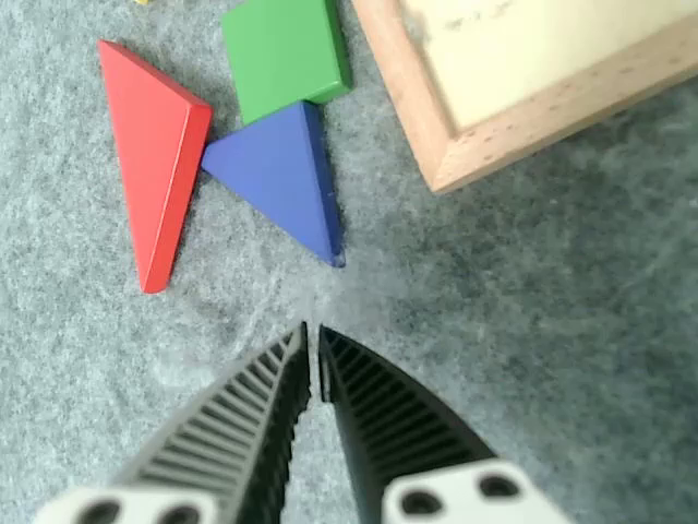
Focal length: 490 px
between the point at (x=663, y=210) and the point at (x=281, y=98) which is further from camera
The point at (x=281, y=98) is the farther one.
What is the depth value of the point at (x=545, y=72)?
Roughly 0.120 metres from the viewpoint.
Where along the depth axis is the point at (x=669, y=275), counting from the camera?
Approximately 0.113 metres.
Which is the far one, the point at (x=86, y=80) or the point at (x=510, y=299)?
The point at (x=86, y=80), by depth.
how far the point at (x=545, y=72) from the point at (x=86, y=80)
Close to 0.161 metres.
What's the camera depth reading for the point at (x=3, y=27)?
Close to 0.206 metres.
